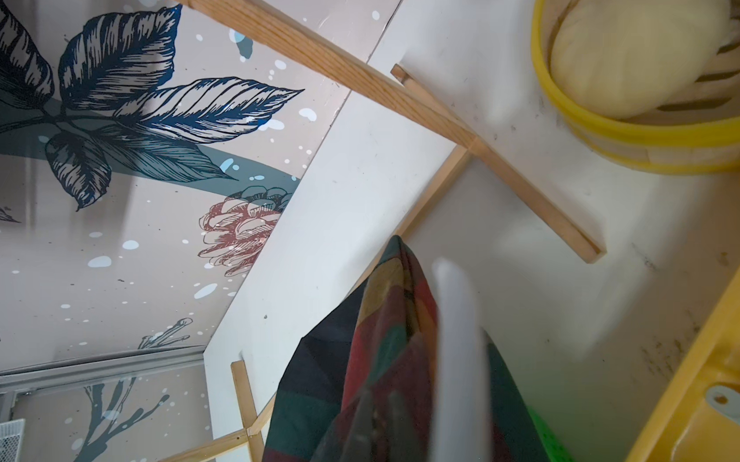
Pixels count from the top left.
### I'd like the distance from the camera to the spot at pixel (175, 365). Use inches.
32.1 in

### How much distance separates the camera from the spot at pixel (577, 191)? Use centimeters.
21.6 cm

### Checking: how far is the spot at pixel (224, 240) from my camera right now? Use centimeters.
61.7 cm

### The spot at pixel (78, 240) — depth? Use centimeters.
50.0 cm

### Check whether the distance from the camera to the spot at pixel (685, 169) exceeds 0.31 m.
no

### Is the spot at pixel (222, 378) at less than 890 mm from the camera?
yes

